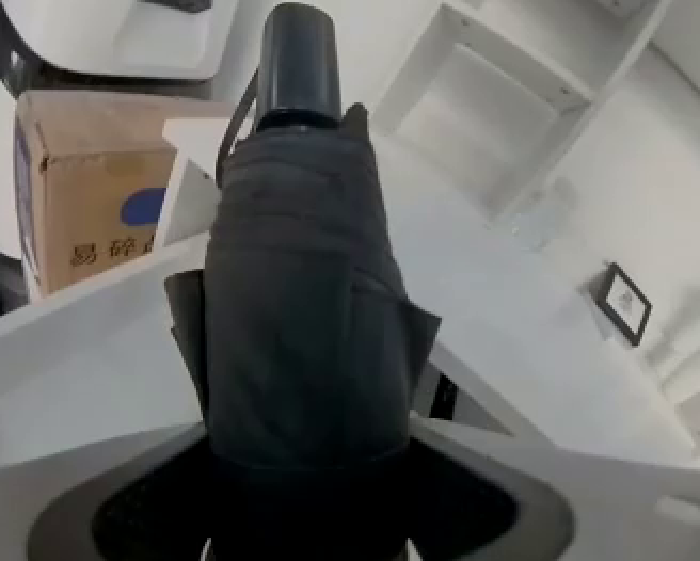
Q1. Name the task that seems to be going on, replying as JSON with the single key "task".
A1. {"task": "moving a folded umbrella with the gripper"}

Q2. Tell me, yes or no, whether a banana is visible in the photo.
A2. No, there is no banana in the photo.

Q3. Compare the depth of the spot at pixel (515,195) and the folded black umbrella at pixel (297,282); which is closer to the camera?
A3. Between the folded black umbrella at pixel (297,282) and the spot at pixel (515,195), the nearer to the camera turns out to be the folded black umbrella at pixel (297,282).

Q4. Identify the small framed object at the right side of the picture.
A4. A black picture frame

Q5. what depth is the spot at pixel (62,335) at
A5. Along the camera's viewing axis, the spot at pixel (62,335) is 20.4 cm out.

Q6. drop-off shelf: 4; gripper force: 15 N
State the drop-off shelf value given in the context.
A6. The drop-off shelf is 4.

